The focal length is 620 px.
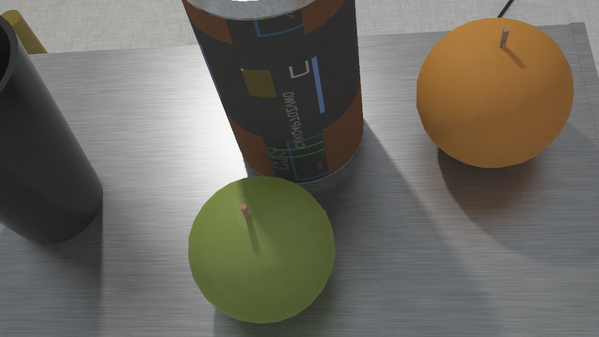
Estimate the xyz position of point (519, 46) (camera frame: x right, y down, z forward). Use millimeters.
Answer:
(91, -51, 258)

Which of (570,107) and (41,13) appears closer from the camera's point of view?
(570,107)

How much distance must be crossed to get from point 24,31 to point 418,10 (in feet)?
1.348

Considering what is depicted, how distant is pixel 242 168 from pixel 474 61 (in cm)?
12.8

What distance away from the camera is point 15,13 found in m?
0.623

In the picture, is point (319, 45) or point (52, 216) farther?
point (52, 216)

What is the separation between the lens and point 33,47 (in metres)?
0.646

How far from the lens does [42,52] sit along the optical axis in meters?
0.659

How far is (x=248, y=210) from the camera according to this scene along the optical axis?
0.765ft

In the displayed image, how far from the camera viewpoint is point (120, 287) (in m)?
0.294

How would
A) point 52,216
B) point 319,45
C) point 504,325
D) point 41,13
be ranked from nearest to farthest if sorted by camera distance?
point 319,45 → point 504,325 → point 52,216 → point 41,13

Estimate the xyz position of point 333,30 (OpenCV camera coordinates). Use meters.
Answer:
(0.013, -0.051, 0.230)

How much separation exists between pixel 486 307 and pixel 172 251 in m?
0.147

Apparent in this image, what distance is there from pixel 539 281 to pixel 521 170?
56 mm

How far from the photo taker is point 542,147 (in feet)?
0.886

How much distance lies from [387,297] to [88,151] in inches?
7.07

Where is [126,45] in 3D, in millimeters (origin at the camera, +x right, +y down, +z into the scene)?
(-195, -139, 700)

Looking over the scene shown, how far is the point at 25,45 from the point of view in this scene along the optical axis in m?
0.639

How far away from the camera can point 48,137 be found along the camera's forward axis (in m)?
0.259

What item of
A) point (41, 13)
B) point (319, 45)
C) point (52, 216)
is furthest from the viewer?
point (41, 13)

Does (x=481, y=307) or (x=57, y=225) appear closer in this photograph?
(x=481, y=307)

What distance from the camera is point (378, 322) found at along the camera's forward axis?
27.0cm

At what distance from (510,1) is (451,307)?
479mm
